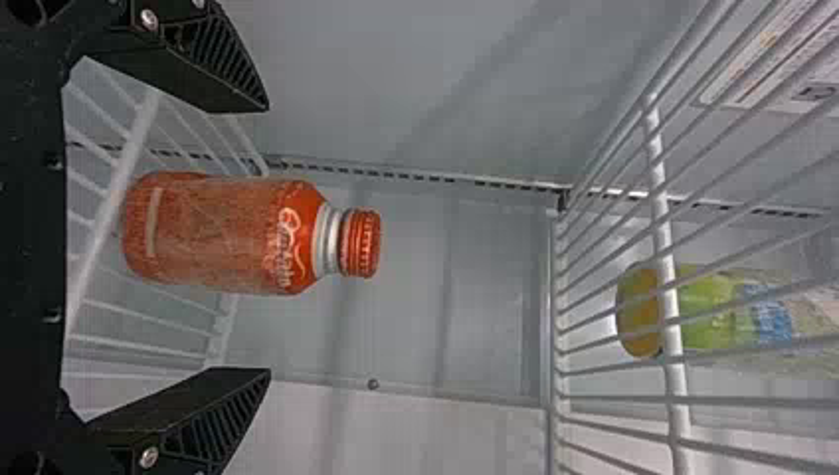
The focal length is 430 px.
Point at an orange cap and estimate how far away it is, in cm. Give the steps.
Location: (363, 222)
Edge pixels: (357, 275), (364, 210)
Apparent span = sqrt((364 - 357)^2 + (275 - 210)^2) = 65 px
Real span: about 3.5 cm
Depth = focal length * real span / apparent span = 430 * 3.5 / 65 = 23.2 cm
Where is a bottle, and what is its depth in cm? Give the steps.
Location: (232, 234)
Edge pixels: (124, 225), (378, 245)
Apparent span = sqrt((378 - 124)^2 + (245 - 225)^2) = 255 px
Real span: about 12.7 cm
Depth = focal length * real span / apparent span = 430 * 12.7 / 255 = 21.4 cm
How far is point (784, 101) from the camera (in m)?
0.262
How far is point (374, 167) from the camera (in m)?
0.390
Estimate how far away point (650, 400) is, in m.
0.208
